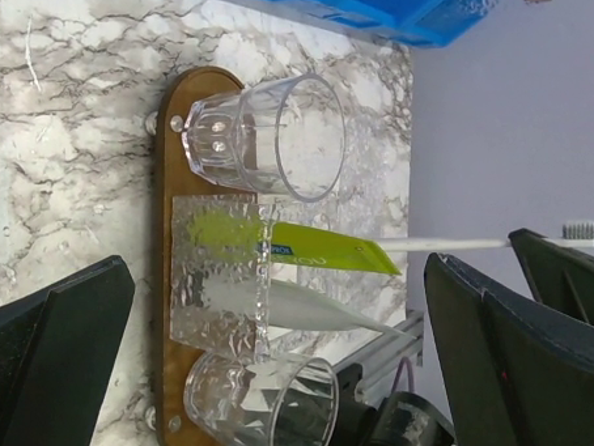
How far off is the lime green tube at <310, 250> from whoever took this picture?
approx. 309 mm
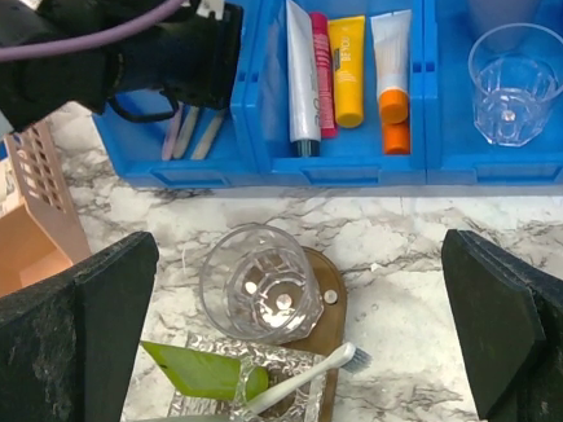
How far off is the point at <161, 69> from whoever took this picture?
approx. 405 mm
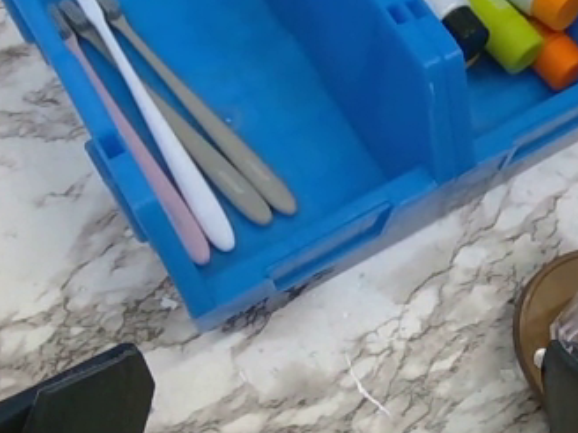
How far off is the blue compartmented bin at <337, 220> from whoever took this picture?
approx. 341 mm
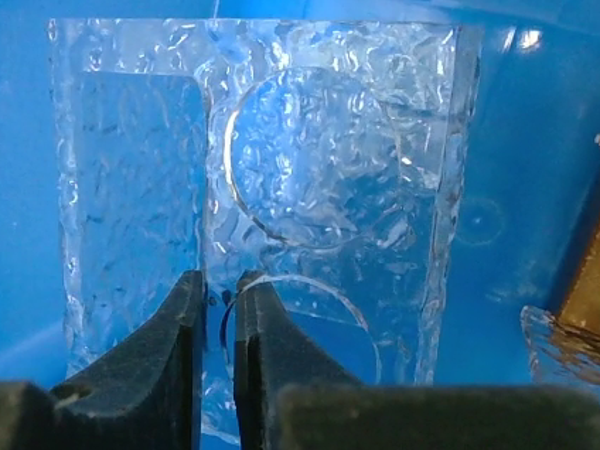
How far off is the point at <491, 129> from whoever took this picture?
approx. 176 mm
